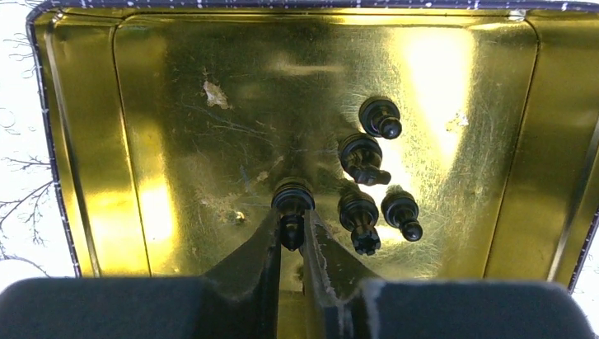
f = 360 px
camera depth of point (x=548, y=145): 0.13 meters
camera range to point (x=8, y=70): 0.15 meters
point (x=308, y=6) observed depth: 0.09 meters
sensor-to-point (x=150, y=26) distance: 0.14 meters
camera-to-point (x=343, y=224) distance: 0.16 meters
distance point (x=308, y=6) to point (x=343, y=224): 0.10 meters
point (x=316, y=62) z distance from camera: 0.14 meters
